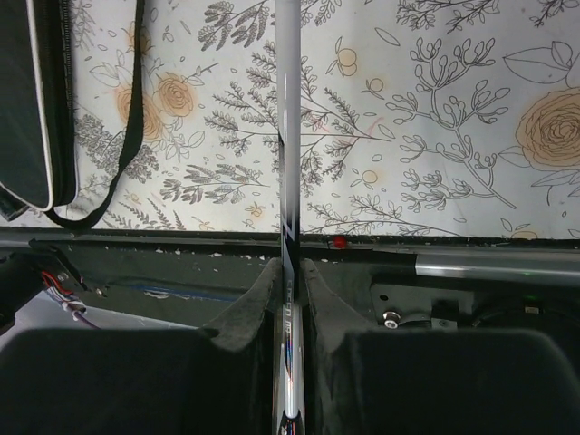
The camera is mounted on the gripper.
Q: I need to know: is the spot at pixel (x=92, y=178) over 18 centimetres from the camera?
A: Yes
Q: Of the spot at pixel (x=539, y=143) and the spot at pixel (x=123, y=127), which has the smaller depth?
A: The spot at pixel (x=539, y=143) is nearer the lens.
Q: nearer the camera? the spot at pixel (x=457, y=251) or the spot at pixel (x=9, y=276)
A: The closer one is the spot at pixel (x=457, y=251).
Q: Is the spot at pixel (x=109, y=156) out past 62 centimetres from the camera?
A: No
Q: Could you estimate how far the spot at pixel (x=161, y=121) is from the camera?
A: Somewhere near 25.4 centimetres.
